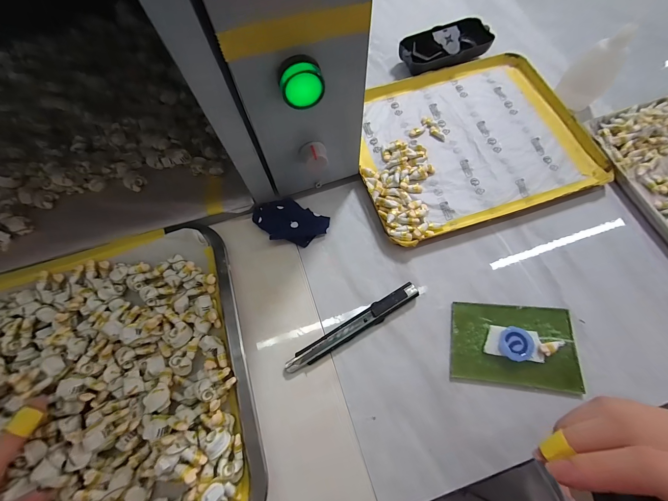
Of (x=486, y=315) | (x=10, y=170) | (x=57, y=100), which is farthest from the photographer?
(x=57, y=100)

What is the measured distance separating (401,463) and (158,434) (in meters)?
0.187

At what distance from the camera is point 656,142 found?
303 mm

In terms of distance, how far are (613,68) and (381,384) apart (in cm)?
38.9

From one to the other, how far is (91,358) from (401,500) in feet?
0.890

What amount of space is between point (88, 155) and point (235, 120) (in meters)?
0.216

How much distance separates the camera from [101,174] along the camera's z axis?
0.971ft

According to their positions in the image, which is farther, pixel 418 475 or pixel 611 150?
pixel 611 150

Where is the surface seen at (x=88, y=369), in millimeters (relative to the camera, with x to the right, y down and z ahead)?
(-199, 97, 233)

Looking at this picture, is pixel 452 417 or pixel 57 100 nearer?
pixel 452 417

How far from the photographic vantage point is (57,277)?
274 mm

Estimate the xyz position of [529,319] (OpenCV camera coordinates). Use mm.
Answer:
(174, 61, 255)

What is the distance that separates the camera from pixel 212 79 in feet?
0.563

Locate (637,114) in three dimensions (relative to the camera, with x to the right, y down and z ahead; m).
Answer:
(0.323, -0.145, 0.307)

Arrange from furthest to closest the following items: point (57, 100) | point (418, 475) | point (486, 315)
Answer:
point (57, 100) > point (486, 315) > point (418, 475)

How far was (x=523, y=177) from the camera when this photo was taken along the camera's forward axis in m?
0.303

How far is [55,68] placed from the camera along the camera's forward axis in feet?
1.124

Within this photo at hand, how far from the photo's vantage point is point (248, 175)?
0.830 feet

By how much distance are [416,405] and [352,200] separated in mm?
201

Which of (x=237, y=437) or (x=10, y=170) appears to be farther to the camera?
(x=10, y=170)

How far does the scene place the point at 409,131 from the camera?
333 mm

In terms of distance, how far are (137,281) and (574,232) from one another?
16.59 inches

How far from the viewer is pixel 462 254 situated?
284 millimetres
